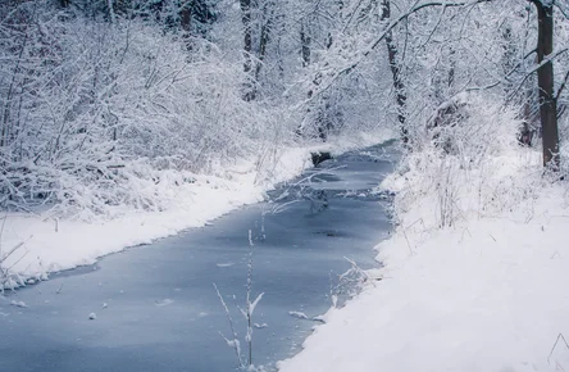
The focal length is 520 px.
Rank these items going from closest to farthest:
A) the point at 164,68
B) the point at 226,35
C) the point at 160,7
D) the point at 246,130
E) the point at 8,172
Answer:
the point at 8,172 → the point at 164,68 → the point at 246,130 → the point at 160,7 → the point at 226,35

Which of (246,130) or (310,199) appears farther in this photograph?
(246,130)

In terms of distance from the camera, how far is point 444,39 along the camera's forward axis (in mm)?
9932

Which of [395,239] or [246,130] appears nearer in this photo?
[395,239]

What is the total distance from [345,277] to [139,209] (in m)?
5.25

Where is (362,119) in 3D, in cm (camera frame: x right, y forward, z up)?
(446, 2949, 379)

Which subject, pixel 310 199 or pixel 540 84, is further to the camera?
pixel 310 199

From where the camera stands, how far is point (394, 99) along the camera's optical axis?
43.5ft

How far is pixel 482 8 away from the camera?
1097cm

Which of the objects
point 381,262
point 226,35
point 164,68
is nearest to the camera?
point 381,262

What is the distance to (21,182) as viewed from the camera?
9410 mm

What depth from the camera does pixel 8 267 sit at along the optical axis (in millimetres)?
6676

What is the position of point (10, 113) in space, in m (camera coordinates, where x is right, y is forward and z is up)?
(-4.84, 9.45, 1.29)

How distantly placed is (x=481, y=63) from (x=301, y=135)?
13.0 meters

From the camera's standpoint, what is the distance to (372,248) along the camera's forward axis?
8395mm

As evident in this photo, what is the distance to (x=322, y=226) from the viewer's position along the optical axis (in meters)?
10.3

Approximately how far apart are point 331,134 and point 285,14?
6.79m

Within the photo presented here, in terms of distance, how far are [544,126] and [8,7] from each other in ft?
33.9

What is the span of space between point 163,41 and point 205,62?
1.63 meters

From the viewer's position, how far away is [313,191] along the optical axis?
14.6 meters

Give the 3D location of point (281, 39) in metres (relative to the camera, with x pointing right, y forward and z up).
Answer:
(-0.14, 25.90, 7.34)

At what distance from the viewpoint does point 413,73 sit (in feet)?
41.6

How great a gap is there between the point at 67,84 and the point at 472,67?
8741 mm
